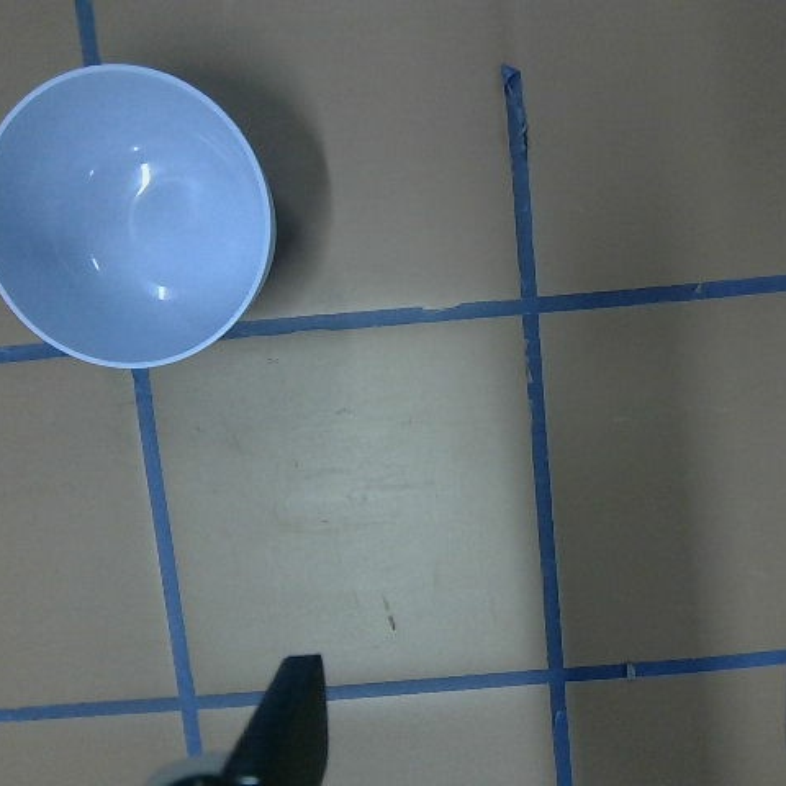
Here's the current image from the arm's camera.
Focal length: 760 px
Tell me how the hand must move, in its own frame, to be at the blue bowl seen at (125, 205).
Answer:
0.227 m to the left, 0.135 m up, 0.294 m forward.
